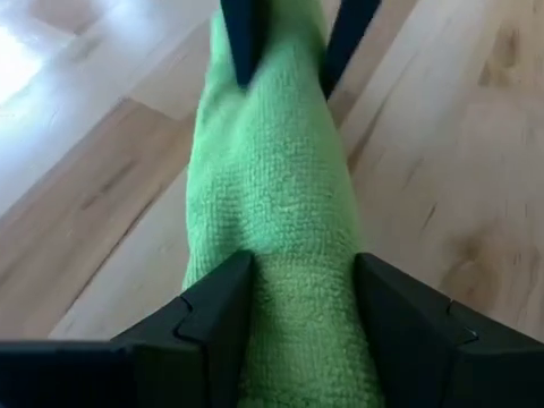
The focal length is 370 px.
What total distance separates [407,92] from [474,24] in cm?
6.6

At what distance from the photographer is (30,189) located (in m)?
0.145

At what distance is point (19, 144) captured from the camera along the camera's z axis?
6.07 inches

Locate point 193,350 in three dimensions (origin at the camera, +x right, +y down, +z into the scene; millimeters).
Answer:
(-11, 21, 52)

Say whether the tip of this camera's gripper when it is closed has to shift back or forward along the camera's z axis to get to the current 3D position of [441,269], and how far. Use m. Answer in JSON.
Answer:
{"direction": "forward", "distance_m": 0.024}

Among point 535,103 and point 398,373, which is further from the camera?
point 535,103

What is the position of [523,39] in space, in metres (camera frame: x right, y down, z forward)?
(0.131, -0.086, 0.188)

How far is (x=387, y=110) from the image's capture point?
16.6 cm

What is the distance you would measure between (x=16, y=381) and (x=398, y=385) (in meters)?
0.070

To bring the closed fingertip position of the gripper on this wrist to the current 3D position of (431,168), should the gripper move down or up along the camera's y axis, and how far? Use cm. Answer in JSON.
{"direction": "up", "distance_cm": 3.5}

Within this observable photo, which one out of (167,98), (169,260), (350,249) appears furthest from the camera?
(167,98)

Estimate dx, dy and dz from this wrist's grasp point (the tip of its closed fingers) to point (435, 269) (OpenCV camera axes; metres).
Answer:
(0.049, 0.004, 0.024)

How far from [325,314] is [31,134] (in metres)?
0.145

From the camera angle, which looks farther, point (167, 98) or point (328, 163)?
point (167, 98)

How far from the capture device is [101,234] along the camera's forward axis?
13.8 centimetres

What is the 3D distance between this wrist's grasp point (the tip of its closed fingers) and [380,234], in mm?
43

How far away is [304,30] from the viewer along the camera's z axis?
0.471 feet

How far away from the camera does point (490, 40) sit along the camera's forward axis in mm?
188

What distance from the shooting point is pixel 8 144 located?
154 millimetres

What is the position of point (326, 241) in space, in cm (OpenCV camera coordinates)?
(1.6, 1.1, 10.5)

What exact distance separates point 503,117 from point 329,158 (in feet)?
0.328

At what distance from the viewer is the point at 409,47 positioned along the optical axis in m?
0.184

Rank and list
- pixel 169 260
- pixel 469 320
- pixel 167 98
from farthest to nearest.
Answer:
pixel 167 98 → pixel 169 260 → pixel 469 320

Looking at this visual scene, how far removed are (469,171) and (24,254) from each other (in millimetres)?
177

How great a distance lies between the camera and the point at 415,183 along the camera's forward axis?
0.148 m

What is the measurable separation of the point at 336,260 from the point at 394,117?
8.9cm
